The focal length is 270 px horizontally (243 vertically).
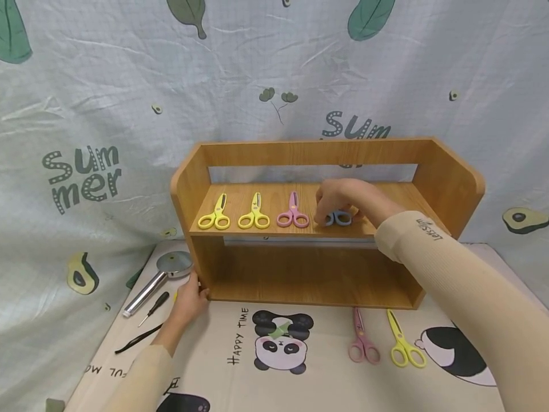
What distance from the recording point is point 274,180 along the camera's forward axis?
2.301ft

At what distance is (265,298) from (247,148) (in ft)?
1.31

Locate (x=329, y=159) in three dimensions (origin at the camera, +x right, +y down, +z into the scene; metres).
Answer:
(0.119, -0.113, 0.613)

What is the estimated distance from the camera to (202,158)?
0.59 m

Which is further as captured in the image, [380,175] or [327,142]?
[380,175]

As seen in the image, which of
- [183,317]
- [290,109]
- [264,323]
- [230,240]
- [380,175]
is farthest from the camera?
[230,240]

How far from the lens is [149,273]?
71.8cm

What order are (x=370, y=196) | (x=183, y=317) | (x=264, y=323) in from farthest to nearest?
(x=264, y=323) → (x=183, y=317) → (x=370, y=196)

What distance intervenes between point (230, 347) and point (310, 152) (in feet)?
1.62

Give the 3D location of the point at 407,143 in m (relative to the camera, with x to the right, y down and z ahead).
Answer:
(0.272, -0.143, 0.588)

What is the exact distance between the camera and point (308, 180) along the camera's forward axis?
694 mm

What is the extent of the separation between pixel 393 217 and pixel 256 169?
37.5 centimetres

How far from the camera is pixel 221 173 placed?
68.7cm

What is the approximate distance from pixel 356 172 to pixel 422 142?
0.15 meters

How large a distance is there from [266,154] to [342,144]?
0.16 metres

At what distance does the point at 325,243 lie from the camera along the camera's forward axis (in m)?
0.81

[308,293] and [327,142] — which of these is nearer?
[327,142]

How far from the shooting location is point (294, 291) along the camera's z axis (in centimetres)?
68.2

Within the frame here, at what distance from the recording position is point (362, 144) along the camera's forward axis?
0.59m

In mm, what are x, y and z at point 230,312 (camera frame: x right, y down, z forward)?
(-104, 283, 645)

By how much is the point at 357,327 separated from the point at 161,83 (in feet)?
2.28

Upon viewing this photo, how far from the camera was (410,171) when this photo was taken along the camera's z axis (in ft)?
2.23

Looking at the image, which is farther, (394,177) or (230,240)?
(230,240)
